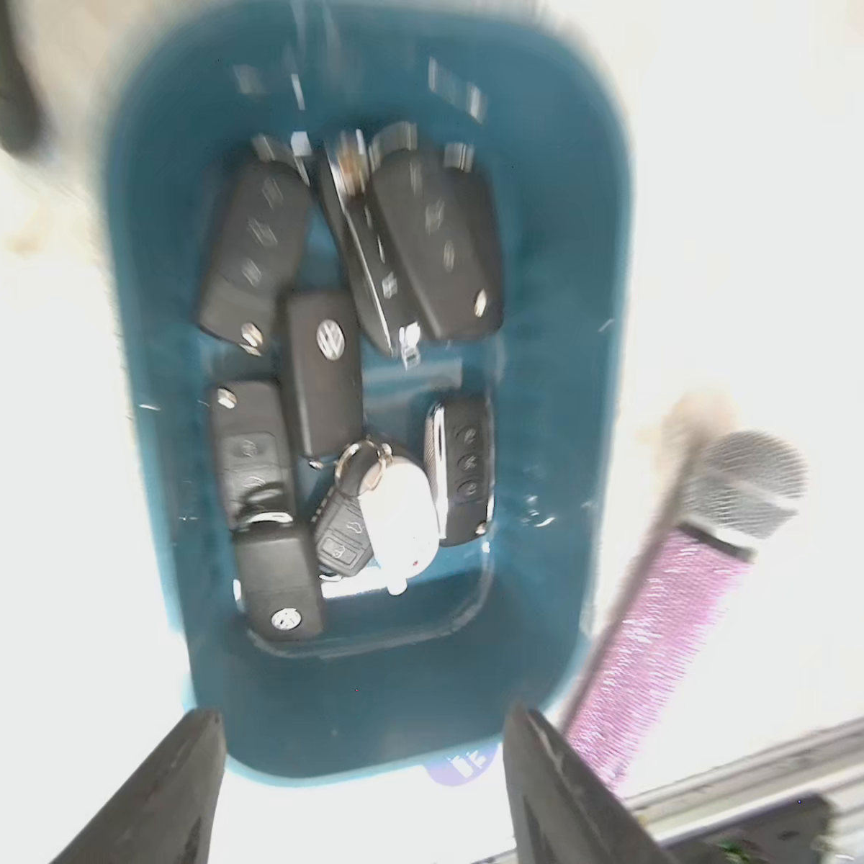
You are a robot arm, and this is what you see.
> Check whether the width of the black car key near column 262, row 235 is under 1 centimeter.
no
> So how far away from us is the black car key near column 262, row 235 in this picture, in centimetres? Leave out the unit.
17.8
